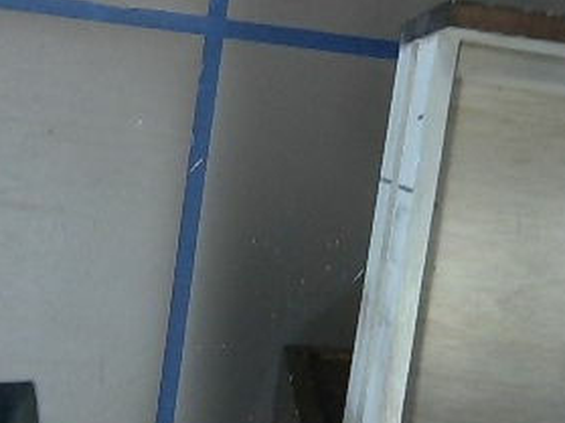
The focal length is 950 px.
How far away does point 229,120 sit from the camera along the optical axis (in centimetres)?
49.7

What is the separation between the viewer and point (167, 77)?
491 mm

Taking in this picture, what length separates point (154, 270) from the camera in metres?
0.508

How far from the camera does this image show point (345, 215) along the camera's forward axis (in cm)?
51.1

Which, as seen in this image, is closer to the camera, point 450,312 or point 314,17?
point 450,312

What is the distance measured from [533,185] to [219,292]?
0.191m

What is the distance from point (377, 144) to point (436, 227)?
123 mm

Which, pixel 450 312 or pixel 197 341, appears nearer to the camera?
pixel 450 312

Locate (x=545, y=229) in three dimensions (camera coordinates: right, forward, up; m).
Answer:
(0.108, 0.394, -0.007)

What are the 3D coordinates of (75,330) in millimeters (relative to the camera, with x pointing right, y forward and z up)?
(-111, 511, -64)

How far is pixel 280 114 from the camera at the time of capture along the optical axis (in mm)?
499

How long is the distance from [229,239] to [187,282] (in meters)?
0.033

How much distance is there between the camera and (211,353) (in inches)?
20.42

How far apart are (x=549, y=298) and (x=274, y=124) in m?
0.174

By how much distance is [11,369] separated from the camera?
51.2 centimetres

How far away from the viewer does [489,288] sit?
39.4 cm

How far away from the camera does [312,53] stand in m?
0.494

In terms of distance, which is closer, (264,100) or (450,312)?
(450,312)

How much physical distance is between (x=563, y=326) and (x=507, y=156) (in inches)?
2.93

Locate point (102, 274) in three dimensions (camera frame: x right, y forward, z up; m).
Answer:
(-0.096, 0.506, -0.033)

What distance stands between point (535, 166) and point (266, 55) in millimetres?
164
